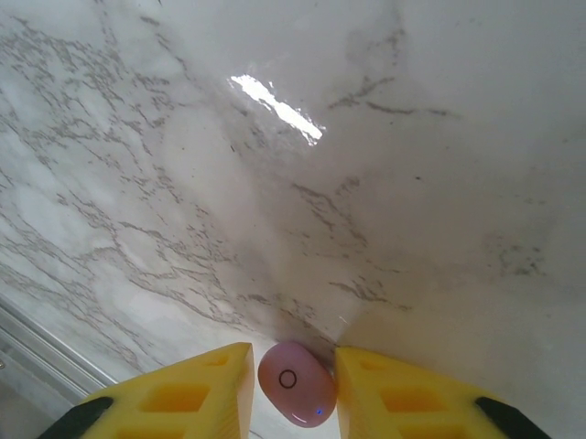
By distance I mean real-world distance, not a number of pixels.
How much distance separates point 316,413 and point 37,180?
10.2 cm

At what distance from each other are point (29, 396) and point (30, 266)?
0.180 meters

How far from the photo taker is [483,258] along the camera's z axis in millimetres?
61

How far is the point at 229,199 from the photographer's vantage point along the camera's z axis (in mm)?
78

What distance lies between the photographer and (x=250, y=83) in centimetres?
6.1

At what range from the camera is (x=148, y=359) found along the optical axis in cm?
13.9

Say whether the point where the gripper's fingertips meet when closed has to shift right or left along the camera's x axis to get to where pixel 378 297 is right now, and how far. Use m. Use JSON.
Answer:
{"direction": "right", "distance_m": 0.017}

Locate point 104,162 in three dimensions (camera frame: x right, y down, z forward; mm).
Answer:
(-47, -14, 88)

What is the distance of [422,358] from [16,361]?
0.827 ft

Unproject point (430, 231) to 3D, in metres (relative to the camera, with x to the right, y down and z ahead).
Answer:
(0.024, 0.002, 0.062)

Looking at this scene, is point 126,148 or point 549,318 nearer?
point 549,318

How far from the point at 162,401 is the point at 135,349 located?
7.9 centimetres

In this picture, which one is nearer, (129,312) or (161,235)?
(161,235)

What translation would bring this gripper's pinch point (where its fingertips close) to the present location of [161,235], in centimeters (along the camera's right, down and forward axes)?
(-3.6, -3.1, 0.0)

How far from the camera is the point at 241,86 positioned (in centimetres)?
6.2

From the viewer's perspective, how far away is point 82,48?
0.072 m

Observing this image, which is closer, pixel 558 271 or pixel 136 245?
pixel 558 271

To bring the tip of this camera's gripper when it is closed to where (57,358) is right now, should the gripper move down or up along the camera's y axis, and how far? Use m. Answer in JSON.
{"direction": "down", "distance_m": 0.037}

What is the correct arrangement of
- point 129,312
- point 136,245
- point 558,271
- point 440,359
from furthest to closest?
1. point 129,312
2. point 136,245
3. point 440,359
4. point 558,271

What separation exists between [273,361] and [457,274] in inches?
1.97

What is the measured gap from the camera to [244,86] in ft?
0.204

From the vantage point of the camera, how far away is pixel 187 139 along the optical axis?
0.074 m

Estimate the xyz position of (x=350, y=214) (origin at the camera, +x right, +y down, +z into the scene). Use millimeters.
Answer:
(10, -1, 67)

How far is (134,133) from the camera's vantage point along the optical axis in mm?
79

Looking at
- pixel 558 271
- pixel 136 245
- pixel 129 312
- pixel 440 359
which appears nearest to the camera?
pixel 558 271

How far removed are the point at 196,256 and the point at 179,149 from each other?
0.097 ft

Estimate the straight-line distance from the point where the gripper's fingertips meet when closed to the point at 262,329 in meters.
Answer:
0.012
